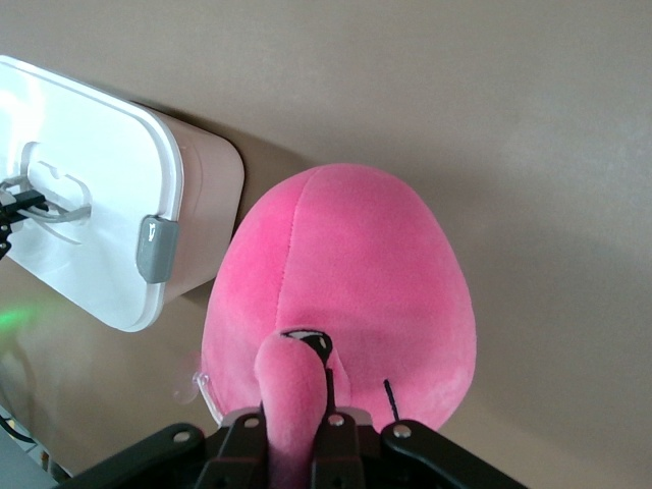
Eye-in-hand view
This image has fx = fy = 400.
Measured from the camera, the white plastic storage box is 36 centimeters away.
